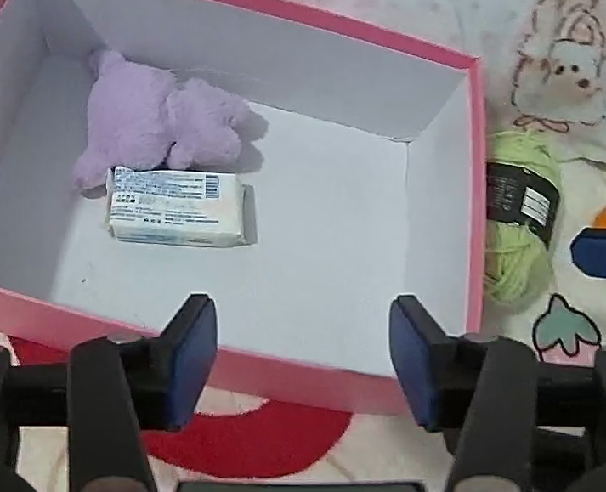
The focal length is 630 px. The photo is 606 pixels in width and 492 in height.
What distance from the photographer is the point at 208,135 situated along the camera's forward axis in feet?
1.151

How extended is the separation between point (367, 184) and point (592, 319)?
184 millimetres

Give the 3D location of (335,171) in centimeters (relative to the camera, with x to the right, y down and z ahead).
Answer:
(2.0, -4.7, 39.6)

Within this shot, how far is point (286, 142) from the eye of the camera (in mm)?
395

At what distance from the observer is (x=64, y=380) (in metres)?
0.094

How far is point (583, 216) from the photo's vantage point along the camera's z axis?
0.432 m

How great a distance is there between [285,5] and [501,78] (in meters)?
0.152

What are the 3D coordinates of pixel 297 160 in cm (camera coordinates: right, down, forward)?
(-0.3, -5.3, 39.2)

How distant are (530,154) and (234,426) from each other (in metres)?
0.231

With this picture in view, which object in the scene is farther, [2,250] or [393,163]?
[393,163]

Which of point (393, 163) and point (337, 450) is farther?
point (393, 163)

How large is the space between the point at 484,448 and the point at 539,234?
0.298 metres

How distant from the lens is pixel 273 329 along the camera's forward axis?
1.140 feet

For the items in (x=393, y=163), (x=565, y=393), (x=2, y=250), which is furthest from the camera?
(x=393, y=163)

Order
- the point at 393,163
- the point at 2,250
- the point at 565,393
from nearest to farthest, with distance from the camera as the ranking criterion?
1. the point at 565,393
2. the point at 2,250
3. the point at 393,163

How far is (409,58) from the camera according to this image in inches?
13.33

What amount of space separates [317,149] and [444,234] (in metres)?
0.109

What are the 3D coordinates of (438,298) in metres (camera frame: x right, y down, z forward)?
(0.069, 0.028, 0.319)

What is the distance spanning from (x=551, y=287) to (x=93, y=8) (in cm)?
34.0

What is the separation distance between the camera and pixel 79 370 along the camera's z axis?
0.091 meters

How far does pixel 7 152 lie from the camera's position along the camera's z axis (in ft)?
1.128

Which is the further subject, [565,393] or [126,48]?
[126,48]

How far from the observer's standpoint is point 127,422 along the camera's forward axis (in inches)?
3.10
